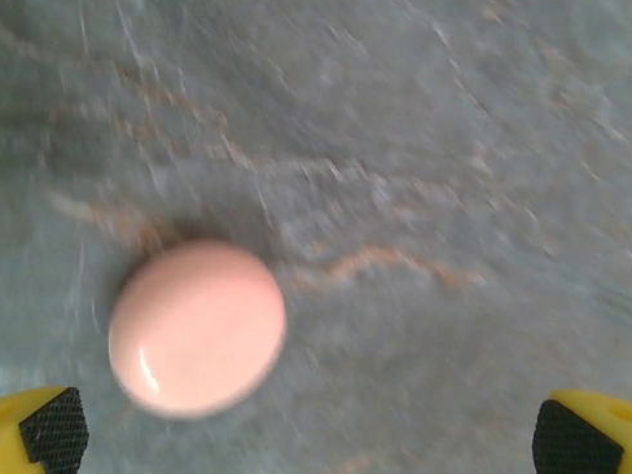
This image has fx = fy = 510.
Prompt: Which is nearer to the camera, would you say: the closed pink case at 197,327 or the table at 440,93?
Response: The closed pink case is nearer.

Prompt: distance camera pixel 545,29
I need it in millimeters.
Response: That's 186 mm.

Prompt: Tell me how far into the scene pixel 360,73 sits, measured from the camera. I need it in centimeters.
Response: It's 14.9 cm away.

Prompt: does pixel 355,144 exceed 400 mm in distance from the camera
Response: no

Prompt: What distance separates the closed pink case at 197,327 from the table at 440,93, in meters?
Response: About 0.109 m.

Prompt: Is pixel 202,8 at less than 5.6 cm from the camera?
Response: no

